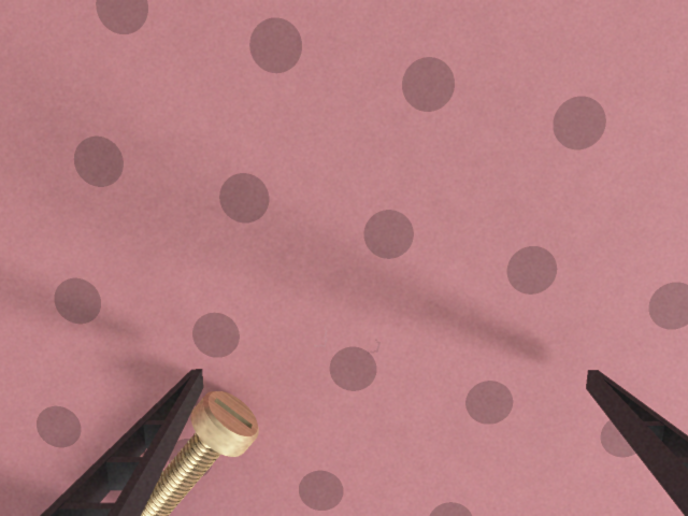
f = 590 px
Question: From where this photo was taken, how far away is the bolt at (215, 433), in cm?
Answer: ~12.7 cm

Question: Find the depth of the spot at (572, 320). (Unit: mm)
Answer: ~133 mm

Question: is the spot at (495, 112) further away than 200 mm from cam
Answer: no

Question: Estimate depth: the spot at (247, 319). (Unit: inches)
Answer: ~5.4 in

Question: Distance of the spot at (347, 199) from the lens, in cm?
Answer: ~13.0 cm

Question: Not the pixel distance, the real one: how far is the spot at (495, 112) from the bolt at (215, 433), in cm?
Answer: ~9.1 cm

